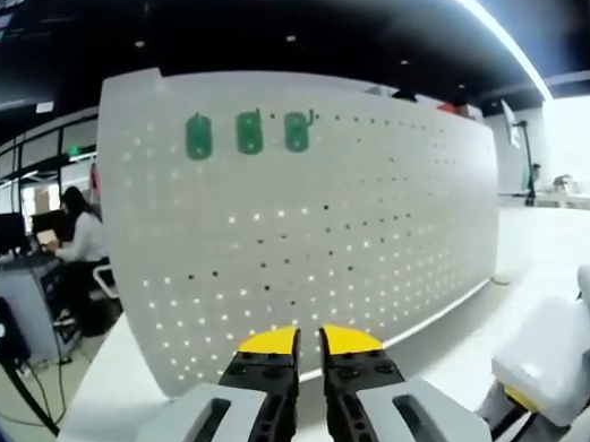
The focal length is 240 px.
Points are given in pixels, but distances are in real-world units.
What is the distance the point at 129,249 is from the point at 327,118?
25.7 centimetres

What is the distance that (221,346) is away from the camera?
9.45 inches

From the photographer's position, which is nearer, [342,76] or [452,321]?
[452,321]

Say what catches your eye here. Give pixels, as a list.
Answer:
- ceiling strip light (471, 6)

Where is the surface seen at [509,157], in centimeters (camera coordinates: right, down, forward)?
(418.0, -121.7, 319.0)

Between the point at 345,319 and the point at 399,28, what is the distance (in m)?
2.912

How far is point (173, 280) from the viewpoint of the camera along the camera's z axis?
0.716 ft

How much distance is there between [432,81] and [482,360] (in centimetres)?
401.1

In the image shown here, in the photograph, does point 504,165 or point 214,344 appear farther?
point 504,165

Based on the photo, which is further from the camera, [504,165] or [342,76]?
[504,165]

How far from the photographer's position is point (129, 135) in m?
0.188

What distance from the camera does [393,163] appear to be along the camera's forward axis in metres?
0.292

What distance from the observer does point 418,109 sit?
30.3cm

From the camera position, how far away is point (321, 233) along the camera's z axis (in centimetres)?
26.6

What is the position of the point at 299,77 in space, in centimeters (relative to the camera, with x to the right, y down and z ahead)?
(4.0, -181.9, 266.4)

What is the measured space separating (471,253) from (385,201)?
0.271m

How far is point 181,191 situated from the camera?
0.214m

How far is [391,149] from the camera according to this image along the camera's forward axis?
29.0 centimetres
